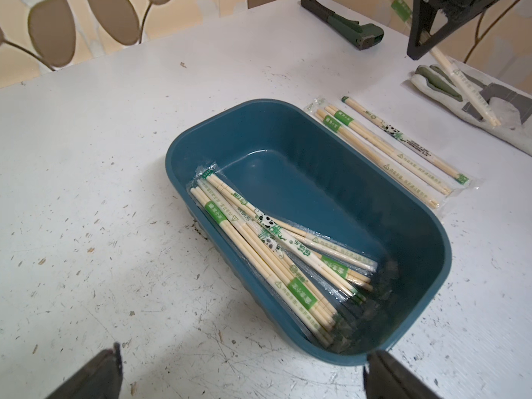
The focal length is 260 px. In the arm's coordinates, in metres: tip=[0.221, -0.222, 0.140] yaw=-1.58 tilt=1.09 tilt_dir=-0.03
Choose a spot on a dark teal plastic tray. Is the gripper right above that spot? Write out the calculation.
Dark teal plastic tray: at (282, 158)
Going straight down, the gripper lands at: (237, 389)
Offset right in the image ≈ 0.053 m
Offset up in the image ≈ 0.235 m
Image right, in the arm's axes = (cos(yaw), sin(yaw)) = (cos(-1.58), sin(-1.58)) = (-0.009, -1.000)
Image up, in the arm's axes = (-sin(yaw), cos(yaw)) = (1.000, -0.009)
Move = offset right × image right + offset up × image up = 0.053 × (-0.009, -1.000) + 0.235 × (1.000, -0.009) = (0.235, -0.055) m
Target = tip + move = (0.221, -0.222) + (0.235, -0.055) = (0.456, -0.277) m
Length of the move = √(0.235² + (-0.055)²) = 0.241 m
Lined up (within 0.02 m)? 0.241 ≥ 0.02, so no
